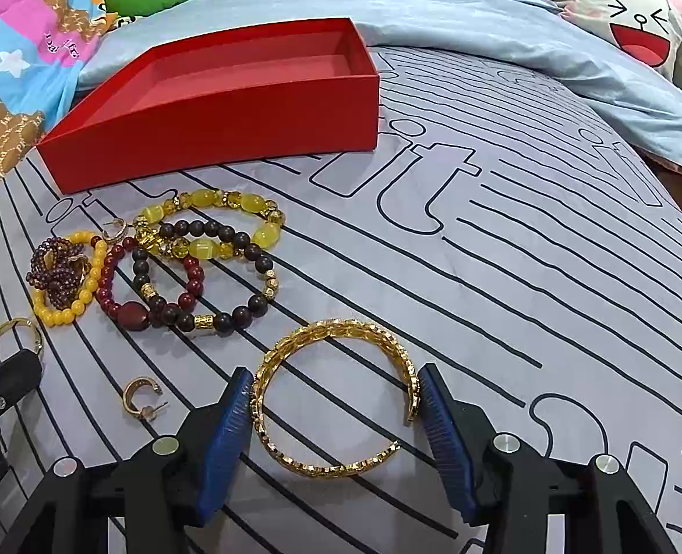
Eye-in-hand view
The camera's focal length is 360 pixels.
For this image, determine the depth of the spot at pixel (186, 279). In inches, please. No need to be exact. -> 6 in.
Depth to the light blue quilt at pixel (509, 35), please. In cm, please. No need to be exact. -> 38 cm.
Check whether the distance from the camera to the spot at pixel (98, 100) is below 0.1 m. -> No.
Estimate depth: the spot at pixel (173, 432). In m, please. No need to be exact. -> 0.11 m.
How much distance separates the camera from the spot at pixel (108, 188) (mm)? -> 215 mm.
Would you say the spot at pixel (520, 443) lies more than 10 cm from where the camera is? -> No.
